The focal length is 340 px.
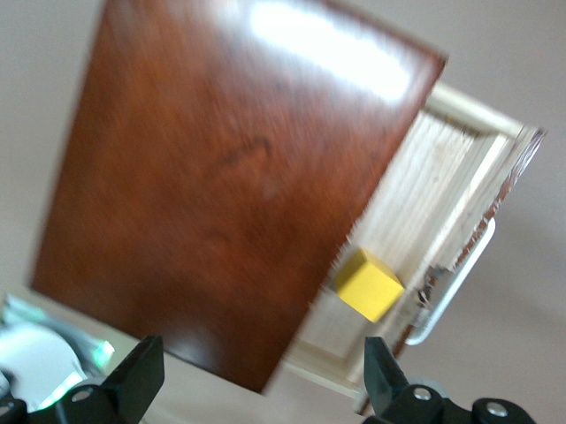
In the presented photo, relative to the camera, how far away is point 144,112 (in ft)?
0.918

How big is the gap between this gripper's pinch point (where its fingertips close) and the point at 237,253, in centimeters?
14.8

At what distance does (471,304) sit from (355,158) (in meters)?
0.378

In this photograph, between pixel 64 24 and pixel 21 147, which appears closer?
pixel 64 24

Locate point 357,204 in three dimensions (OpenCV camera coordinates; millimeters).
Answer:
(60, -9, 285)

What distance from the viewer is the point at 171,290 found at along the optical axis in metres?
0.321

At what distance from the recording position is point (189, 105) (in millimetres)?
276

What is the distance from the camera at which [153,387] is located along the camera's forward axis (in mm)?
141

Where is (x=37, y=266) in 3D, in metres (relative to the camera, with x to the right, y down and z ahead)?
(-0.239, 0.049, 0.326)

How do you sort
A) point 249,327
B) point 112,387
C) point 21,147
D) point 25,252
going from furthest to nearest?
point 25,252
point 21,147
point 249,327
point 112,387

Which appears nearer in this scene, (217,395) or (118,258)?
(118,258)

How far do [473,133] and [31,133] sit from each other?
1.957 feet

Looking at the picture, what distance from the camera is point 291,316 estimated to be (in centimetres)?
31.8

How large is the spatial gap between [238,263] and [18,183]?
0.449m

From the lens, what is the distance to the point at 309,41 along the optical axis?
0.258 meters

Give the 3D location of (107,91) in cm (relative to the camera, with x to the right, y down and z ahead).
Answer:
(-14.6, -10.2, 27.8)

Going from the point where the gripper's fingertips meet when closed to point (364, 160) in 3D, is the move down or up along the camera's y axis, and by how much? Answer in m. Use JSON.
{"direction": "up", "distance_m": 0.107}

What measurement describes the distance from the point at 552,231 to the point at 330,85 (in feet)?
1.394

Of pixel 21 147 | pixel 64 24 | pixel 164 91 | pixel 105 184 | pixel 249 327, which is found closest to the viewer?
pixel 164 91

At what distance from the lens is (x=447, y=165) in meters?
0.355

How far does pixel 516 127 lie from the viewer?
29.6 centimetres

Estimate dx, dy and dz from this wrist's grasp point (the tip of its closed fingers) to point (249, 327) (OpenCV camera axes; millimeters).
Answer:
(-24, 44, 161)

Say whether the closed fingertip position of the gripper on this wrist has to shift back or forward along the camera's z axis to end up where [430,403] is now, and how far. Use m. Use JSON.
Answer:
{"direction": "back", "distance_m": 0.066}

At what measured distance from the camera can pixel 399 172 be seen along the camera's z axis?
0.361 m

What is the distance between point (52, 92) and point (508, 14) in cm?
62.3

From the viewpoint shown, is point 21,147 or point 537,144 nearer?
point 537,144

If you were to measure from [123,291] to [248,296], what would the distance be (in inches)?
4.75
